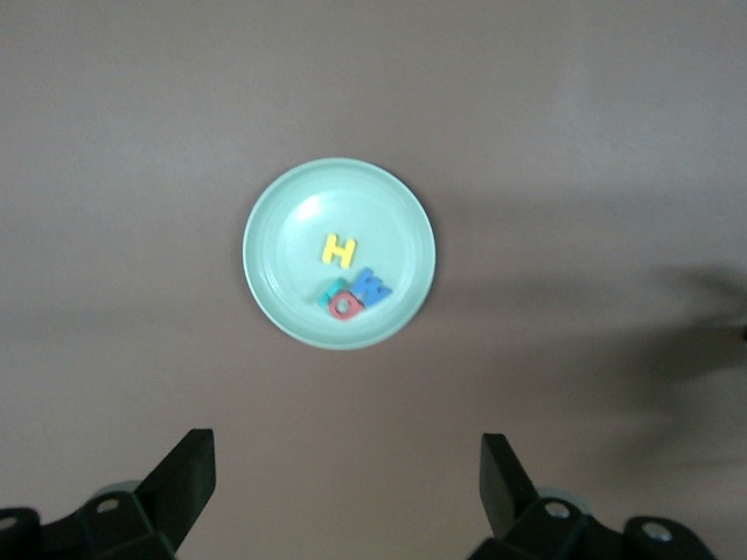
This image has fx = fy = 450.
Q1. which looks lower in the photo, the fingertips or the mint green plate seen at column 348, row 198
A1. the fingertips

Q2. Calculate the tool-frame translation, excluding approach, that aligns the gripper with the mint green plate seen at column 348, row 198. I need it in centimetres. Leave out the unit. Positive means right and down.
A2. -2.1, -12.5

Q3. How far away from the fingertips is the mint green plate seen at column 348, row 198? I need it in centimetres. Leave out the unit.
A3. 35.1

